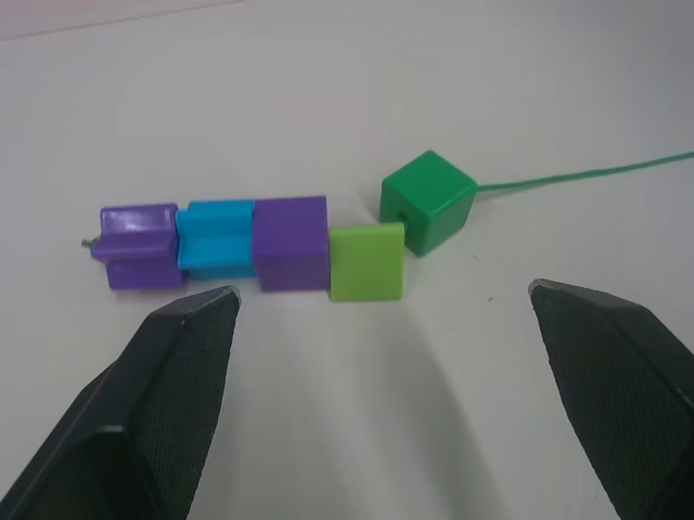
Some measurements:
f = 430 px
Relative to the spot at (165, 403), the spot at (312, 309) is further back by 11 cm.
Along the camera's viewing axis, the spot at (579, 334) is 8 cm out.
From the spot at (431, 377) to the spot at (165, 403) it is 11 cm.
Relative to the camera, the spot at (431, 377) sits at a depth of 16 cm.
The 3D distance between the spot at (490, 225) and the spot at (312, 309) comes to 9 cm.
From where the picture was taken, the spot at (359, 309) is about 17 cm away.
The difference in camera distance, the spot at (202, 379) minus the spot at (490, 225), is -12 cm.
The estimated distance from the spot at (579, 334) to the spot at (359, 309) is 10 cm.
